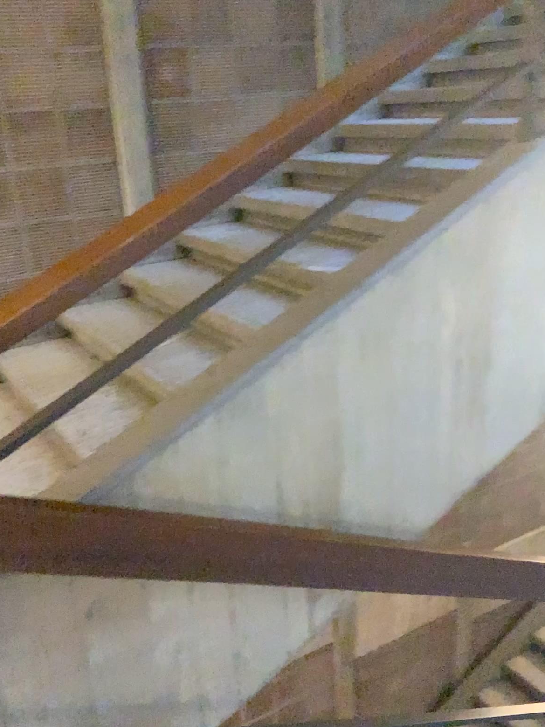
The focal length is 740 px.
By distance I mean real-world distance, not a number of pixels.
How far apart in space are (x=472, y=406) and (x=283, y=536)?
2.42ft

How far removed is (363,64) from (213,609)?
127 centimetres

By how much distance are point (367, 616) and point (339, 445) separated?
0.56m

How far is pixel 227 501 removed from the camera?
66.6 inches

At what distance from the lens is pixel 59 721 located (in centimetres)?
160

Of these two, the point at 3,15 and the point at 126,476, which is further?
the point at 3,15

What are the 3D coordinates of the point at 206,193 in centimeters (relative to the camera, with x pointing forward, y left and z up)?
(139, 12, 32)

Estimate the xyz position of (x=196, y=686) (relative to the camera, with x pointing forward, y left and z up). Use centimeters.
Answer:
(178, 18, -77)

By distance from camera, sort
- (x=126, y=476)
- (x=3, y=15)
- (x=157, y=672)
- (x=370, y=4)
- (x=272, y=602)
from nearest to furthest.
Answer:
1. (x=126, y=476)
2. (x=157, y=672)
3. (x=272, y=602)
4. (x=3, y=15)
5. (x=370, y=4)

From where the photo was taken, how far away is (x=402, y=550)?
70.5 inches

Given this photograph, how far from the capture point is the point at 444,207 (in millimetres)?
1884

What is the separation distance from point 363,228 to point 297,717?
1645mm

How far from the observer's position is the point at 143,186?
3.79 m

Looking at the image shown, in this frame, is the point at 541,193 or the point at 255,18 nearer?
the point at 541,193

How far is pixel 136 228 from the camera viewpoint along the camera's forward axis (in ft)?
4.69

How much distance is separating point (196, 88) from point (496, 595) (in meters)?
2.91

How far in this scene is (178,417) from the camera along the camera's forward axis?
5.22ft

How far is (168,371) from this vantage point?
8.40 ft

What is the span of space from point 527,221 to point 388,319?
0.46 meters

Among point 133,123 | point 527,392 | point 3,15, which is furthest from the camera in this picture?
point 133,123

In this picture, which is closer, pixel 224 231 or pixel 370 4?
pixel 224 231

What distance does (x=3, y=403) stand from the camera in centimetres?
318

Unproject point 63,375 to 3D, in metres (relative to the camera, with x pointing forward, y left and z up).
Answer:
(2.96, 0.84, -0.05)
